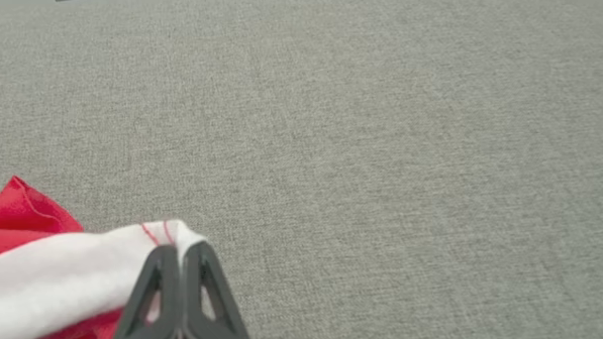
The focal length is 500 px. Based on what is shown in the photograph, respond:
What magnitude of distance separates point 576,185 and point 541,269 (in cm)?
4.8

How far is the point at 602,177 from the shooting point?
0.22 m

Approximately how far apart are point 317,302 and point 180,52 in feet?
0.57

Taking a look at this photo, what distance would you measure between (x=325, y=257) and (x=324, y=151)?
0.181ft

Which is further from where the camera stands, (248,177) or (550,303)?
(248,177)

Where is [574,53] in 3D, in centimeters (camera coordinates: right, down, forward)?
(13.3, -5.7, 29.4)

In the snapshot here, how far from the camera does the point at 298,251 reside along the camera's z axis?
18.0 cm

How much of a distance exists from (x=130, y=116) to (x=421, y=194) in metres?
0.13

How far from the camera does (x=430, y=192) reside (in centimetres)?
20.7

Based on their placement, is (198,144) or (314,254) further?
(198,144)

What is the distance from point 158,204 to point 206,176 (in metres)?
0.03

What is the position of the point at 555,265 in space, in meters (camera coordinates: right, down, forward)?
(0.082, 0.033, 0.187)

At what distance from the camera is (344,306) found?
0.547 ft

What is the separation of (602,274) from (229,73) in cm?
17.6

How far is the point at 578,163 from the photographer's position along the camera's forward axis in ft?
0.74

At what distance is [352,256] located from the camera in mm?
181

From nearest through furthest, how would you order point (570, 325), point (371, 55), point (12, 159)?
point (570, 325)
point (12, 159)
point (371, 55)

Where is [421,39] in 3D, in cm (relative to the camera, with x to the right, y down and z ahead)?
(6.1, -6.8, 29.6)

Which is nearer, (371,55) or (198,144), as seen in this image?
(198,144)

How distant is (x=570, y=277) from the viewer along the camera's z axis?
0.18 meters

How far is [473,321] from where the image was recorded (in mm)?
168

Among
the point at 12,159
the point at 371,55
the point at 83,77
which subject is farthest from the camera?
the point at 371,55

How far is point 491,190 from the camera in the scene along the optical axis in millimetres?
210
